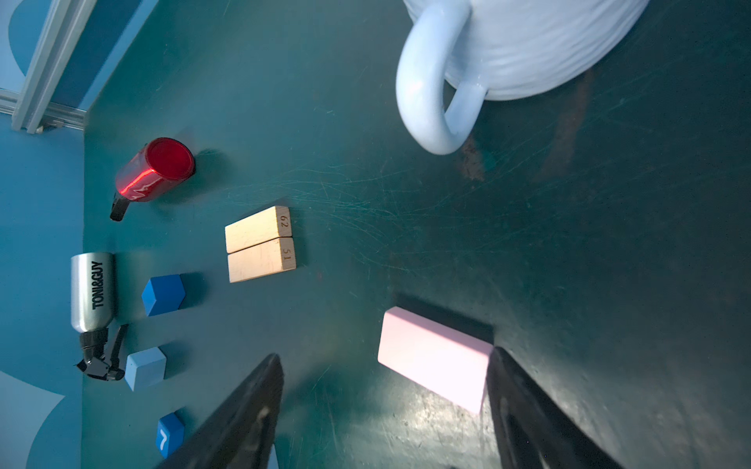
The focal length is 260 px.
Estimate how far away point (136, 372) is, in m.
0.31
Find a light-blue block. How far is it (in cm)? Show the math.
Pixel: (147, 364)
Opposite edges: (140, 352), (151, 385)
Apparent span = √((151 - 140)² + (385 - 352)²) = 35 px
Actual span ≈ 4.0 cm
Distance = focal length × actual span / apparent span = 260 × 4.0 / 35 = 29.7 cm
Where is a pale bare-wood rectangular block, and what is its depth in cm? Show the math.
Pixel: (270, 258)
Opposite edges: (257, 244), (264, 275)
Apparent span = √((264 - 257)² + (275 - 244)²) = 32 px
Actual span ≈ 2.5 cm
Distance = focal length × actual span / apparent span = 260 × 2.5 / 32 = 20.3 cm
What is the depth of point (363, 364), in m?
0.18
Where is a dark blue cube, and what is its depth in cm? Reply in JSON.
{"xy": [170, 428], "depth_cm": 29.6}
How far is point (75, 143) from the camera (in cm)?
58.2
